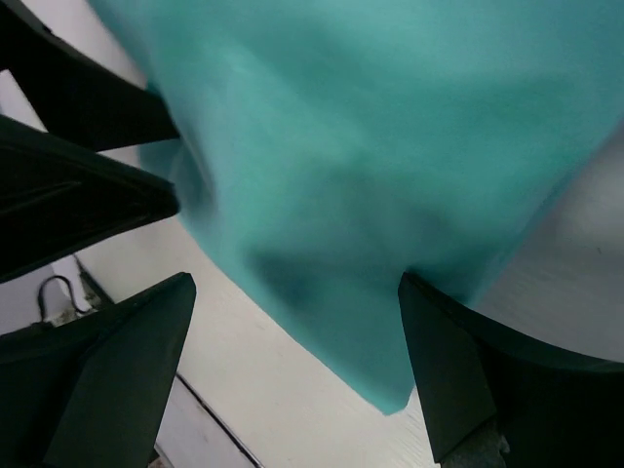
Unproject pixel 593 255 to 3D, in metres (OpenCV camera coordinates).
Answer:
(0.083, 0.005, 0.111)

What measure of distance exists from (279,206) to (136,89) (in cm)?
10.9

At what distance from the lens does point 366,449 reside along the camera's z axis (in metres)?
0.239

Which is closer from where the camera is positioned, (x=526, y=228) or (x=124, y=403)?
(x=124, y=403)

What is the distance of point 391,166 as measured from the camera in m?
0.134

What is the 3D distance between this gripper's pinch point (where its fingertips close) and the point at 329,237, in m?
0.029

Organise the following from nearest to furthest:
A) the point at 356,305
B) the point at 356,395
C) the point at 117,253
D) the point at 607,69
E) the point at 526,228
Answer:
the point at 607,69
the point at 526,228
the point at 356,305
the point at 356,395
the point at 117,253

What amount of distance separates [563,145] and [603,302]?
50 mm

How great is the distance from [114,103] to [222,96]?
0.076 m

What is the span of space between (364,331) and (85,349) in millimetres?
127

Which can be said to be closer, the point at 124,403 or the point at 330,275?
the point at 124,403

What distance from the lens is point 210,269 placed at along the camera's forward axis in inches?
11.34

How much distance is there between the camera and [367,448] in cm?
23.8

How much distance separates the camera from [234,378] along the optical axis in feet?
1.129

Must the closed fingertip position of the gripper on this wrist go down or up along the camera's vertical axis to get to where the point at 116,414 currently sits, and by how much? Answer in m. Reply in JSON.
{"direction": "down", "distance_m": 0.026}

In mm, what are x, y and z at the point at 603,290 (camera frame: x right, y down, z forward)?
(87, 15, 113)

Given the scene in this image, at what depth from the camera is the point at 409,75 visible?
0.118 m

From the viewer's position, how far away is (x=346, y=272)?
17.1 cm

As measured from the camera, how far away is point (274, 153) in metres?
0.166

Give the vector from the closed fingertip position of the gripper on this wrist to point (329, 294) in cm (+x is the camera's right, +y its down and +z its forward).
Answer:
(1.4, 1.0, 3.6)

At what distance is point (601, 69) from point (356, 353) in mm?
147

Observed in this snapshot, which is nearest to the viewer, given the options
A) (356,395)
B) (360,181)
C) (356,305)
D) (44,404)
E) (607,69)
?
(44,404)

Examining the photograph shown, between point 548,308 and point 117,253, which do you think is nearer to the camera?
point 548,308

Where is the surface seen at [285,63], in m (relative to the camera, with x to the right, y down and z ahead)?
(-0.011, -0.068, 0.148)

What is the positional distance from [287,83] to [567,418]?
138 mm

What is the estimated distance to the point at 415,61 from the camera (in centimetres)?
11.5

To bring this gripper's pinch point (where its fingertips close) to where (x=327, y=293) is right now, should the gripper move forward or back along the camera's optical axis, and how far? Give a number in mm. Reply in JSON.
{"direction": "forward", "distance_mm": 36}
